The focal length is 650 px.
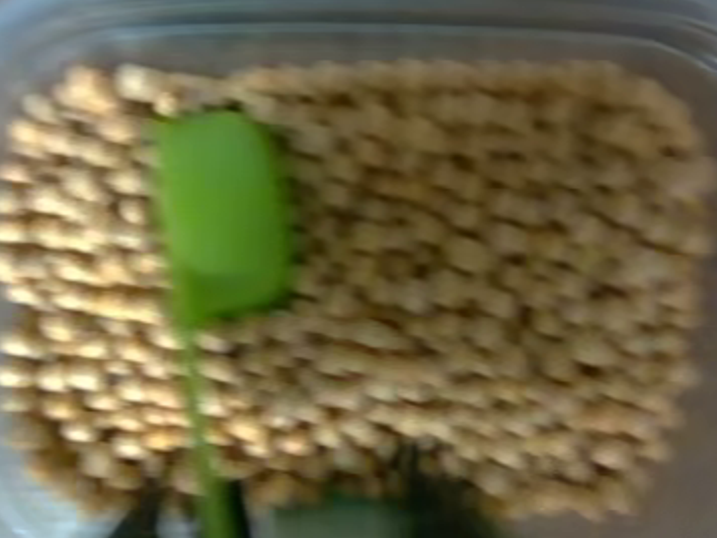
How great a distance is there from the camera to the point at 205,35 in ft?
0.362

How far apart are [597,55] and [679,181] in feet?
0.094

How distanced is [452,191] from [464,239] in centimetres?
1.0

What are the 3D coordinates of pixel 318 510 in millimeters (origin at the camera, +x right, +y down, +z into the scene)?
(-8, 50, 133)

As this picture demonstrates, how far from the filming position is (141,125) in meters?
0.115

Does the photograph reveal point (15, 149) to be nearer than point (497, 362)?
Yes

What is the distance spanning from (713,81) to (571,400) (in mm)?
66

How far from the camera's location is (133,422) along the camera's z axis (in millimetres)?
120

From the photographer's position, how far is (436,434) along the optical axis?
0.136 meters

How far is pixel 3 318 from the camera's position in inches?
4.40

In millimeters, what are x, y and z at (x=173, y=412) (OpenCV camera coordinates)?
(-36, 28, 122)

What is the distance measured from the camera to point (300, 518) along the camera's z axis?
13.2cm

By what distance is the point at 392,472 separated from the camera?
136mm

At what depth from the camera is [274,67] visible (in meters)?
0.120

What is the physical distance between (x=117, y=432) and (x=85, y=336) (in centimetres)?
2.0

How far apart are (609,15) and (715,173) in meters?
0.038

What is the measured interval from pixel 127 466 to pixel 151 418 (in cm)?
1.1

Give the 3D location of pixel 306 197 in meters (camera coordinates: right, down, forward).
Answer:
(-0.011, -0.014, 0.128)

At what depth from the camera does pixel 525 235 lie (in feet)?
0.447

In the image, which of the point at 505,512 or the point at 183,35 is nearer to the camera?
the point at 183,35
